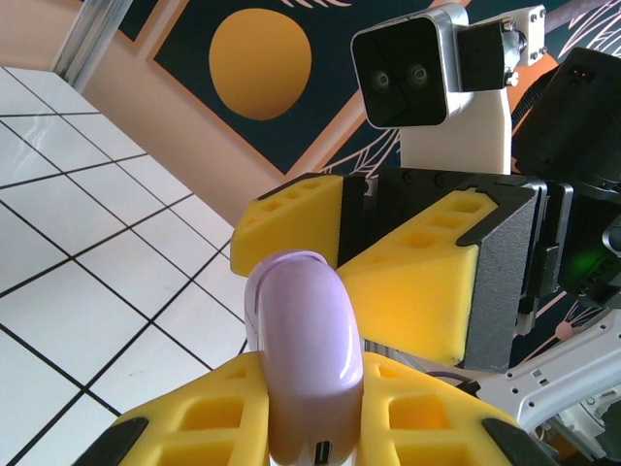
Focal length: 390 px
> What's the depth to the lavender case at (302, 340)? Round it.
0.07 m
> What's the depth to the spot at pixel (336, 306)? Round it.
0.08 m
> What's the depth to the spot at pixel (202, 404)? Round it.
0.07 m
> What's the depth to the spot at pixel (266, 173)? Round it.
0.71 m
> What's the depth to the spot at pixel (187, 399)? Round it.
0.07 m
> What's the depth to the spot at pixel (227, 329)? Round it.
0.46 m
